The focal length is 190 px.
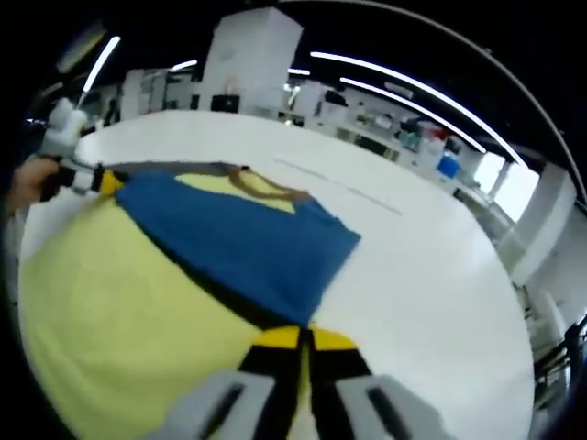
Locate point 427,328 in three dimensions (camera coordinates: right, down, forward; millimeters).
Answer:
(127, 93, 147)

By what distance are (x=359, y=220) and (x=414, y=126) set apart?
580.4 cm

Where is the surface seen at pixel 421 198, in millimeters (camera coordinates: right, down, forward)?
(352, -111, 480)

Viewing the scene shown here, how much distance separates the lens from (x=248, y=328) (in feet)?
0.365

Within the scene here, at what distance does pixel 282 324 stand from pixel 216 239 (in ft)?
0.323

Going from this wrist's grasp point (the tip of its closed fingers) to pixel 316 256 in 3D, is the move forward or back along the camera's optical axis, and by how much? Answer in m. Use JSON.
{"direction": "forward", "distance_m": 0.056}

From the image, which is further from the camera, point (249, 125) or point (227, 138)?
point (249, 125)

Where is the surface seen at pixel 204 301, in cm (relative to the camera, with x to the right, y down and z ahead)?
(-7.0, 4.7, 12.1)

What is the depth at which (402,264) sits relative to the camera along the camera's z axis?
0.724 feet

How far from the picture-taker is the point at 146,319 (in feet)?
0.307

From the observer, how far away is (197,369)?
0.084 metres

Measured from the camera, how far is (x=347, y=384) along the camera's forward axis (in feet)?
0.178

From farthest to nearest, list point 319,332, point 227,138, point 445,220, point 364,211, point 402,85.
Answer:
point 402,85
point 227,138
point 445,220
point 364,211
point 319,332

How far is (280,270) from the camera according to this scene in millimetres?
158

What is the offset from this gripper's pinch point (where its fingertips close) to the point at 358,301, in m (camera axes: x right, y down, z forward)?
(0.041, 0.004, 0.037)

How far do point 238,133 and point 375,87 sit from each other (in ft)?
18.973

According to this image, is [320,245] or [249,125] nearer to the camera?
[320,245]

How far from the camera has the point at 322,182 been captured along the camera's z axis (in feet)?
1.166

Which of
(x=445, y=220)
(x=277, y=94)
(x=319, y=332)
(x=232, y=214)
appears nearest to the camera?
(x=319, y=332)

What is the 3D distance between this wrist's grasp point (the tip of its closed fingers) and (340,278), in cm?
6.4

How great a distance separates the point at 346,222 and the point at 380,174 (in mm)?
358

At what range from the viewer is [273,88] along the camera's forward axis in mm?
2007

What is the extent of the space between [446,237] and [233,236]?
39.4 centimetres

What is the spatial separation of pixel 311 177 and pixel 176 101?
526.0cm

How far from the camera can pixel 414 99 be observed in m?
3.829

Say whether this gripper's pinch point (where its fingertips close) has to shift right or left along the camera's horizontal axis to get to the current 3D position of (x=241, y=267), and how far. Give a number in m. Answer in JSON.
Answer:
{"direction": "left", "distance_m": 0.060}

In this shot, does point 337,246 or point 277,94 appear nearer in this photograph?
point 337,246
